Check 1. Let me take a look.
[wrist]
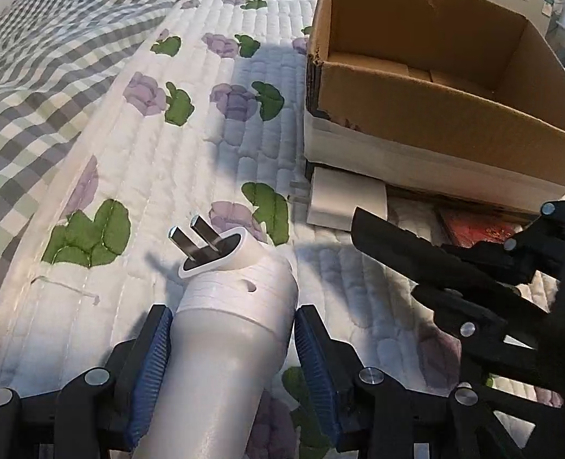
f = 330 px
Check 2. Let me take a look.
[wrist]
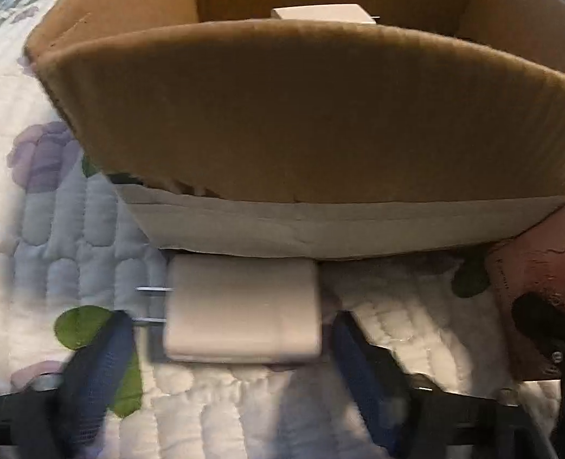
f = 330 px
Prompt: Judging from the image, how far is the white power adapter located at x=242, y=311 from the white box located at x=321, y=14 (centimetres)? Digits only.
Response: 14.5

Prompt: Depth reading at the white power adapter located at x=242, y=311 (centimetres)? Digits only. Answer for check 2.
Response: 10.7

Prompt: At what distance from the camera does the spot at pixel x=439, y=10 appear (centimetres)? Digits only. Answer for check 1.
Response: 24.8

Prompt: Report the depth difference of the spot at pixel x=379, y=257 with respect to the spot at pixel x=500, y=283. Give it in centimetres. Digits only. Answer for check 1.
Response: 4.0

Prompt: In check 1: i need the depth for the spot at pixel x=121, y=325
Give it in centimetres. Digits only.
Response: 10.1

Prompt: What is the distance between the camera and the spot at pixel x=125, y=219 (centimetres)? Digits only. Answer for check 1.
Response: 12.8

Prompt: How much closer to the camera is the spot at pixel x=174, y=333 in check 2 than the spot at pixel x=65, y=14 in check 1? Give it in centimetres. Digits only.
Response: 19.0

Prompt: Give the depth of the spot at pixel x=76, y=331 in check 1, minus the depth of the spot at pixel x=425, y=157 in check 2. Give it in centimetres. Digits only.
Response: 2.2

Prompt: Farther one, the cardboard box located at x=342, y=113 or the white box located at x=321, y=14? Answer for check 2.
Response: white box

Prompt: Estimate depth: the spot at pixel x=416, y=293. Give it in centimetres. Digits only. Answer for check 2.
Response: 13.8

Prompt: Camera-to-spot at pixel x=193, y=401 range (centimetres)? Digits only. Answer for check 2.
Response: 10.3

